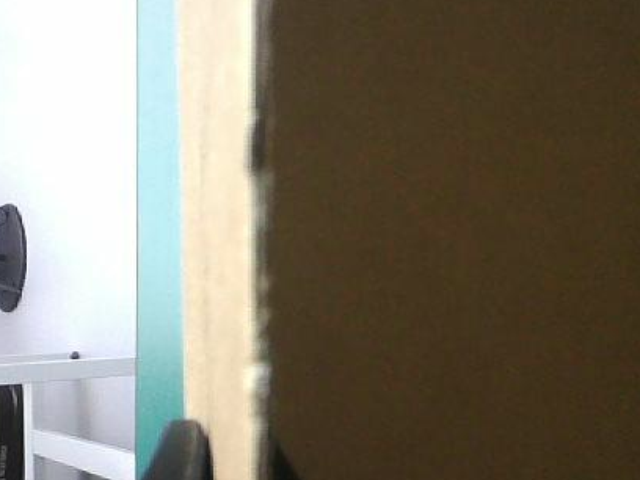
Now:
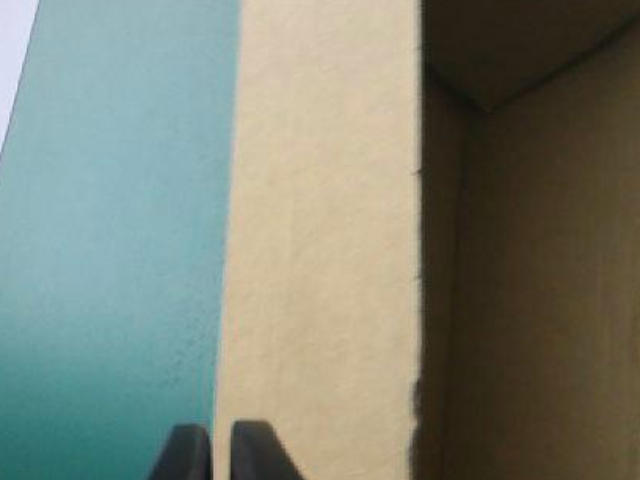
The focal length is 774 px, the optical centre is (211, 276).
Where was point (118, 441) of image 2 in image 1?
out of view
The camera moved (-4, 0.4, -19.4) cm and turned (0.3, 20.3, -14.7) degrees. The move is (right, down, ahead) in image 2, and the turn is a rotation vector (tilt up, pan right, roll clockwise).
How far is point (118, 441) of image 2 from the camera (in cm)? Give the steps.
Match in image 1: out of view, so can't triangulate
Estimated depth ≈ 55.6 cm
